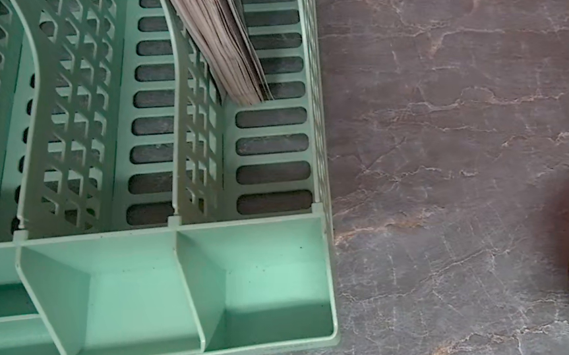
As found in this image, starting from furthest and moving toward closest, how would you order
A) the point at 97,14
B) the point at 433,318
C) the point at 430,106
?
1. the point at 97,14
2. the point at 430,106
3. the point at 433,318

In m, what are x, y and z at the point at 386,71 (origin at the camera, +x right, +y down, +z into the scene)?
(0.092, -0.089, 0.402)

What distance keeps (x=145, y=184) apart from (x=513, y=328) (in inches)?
11.94

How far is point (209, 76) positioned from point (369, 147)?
0.430ft

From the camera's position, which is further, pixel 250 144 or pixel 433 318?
pixel 250 144

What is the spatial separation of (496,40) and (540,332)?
25.4 cm

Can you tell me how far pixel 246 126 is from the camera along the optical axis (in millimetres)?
398

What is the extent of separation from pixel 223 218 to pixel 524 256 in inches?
9.29

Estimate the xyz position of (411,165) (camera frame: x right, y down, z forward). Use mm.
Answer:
(106, -10, 361)

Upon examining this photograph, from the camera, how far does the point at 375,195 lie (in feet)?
1.17

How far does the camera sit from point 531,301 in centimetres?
29.8

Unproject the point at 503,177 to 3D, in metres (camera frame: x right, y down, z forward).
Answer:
(0.181, -0.002, 0.342)

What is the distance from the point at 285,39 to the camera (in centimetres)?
42.5

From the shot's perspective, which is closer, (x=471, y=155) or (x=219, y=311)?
(x=219, y=311)

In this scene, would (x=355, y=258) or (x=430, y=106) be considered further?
(x=430, y=106)

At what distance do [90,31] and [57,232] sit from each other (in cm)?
15.1

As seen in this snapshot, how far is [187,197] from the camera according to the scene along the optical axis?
11.99 inches

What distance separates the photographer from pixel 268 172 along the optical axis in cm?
37.8

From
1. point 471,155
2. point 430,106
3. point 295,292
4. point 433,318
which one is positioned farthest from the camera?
point 430,106

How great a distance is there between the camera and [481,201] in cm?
33.8

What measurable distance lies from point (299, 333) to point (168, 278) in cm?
9.5

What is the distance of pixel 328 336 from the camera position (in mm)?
279

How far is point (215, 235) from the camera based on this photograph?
0.928 ft
